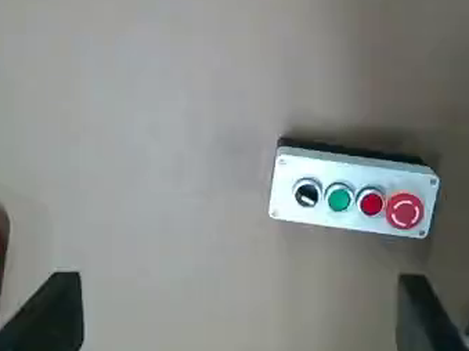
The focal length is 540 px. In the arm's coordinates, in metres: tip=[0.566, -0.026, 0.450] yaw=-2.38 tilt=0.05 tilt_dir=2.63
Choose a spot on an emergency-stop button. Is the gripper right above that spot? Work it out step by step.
Emergency-stop button: pixel (403, 207)
Where the gripper would land: (265, 82)
Error right in the image ≈ 0.140 m
Error up in the image ≈ -0.117 m
Image right, in the arm's axes = (cos(yaw), sin(yaw)) = (cos(-2.38), sin(-2.38)) = (-0.724, -0.690)
Image up, in the arm's axes = (-sin(yaw), cos(yaw)) = (0.690, -0.724)
Move = error right × image right + error up × image up = 0.140 × (-0.724, -0.690) + (-0.117) × (0.690, -0.724) = (-0.182, -0.012) m
Target = tip + move = (0.566, -0.026) + (-0.182, -0.012) = (0.384, -0.038) m
Distance to move = √((-0.182)² + (-0.012)²) = 0.182 m
Lined up (within 0.02 m)? 0.182 ≥ 0.02, so no
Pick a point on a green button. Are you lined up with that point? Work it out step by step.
Green button: pixel (339, 201)
Where the gripper would land: (265, 82)
Error right in the image ≈ 0.076 m
Error up in the image ≈ -0.113 m
Image right, in the arm's axes = (cos(yaw), sin(yaw)) = (cos(-2.38), sin(-2.38)) = (-0.724, -0.690)
Image up, in the arm's axes = (-sin(yaw), cos(yaw)) = (0.690, -0.724)
Move = error right × image right + error up × image up = 0.076 × (-0.724, -0.690) + (-0.113) × (0.690, -0.724) = (-0.133, 0.029) m
Target = tip + move = (0.566, -0.026) + (-0.133, 0.029) = (0.433, 0.003) m
Distance to move = √((-0.133)² + 0.029²) = 0.136 m
Lined up (within 0.02 m)? 0.136 ≥ 0.02, so no
